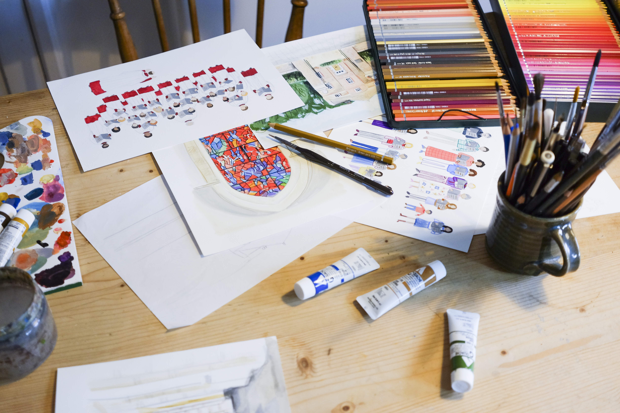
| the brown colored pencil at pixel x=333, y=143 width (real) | 8 millimeters |
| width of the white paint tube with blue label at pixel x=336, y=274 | 22 millimeters |
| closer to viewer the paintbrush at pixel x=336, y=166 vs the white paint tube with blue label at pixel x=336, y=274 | The white paint tube with blue label |
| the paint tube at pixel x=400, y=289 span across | 22 millimeters |
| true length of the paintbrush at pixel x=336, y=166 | 160 millimeters |
